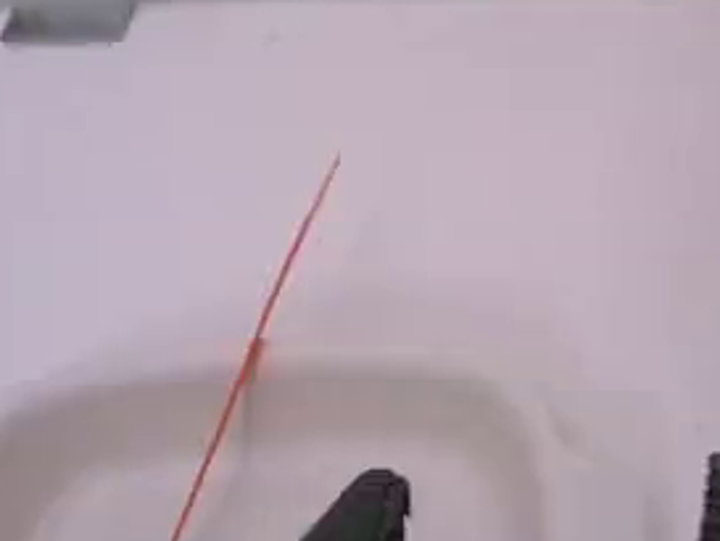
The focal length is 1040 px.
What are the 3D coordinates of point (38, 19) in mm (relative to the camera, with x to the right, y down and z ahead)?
(-167, -133, 571)

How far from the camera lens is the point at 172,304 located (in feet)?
1.411

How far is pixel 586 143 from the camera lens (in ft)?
1.477

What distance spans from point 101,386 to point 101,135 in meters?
0.170

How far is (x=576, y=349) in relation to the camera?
386mm

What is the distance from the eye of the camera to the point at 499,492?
1.148ft

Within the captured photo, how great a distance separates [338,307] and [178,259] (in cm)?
7.4

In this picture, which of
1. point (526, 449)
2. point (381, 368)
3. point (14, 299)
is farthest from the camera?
point (14, 299)

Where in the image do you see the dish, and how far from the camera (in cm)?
(539, 484), 31.9 cm

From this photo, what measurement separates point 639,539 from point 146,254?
230 mm

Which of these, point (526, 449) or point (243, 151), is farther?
point (243, 151)

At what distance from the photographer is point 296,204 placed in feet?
1.488

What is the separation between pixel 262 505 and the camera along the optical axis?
0.368 metres

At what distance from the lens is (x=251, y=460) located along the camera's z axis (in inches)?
14.88

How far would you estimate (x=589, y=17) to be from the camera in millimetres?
505

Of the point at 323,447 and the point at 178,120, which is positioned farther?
the point at 178,120

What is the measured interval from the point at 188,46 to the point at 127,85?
0.121ft

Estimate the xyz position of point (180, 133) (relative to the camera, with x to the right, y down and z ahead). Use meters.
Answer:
(-0.080, -0.064, 0.492)
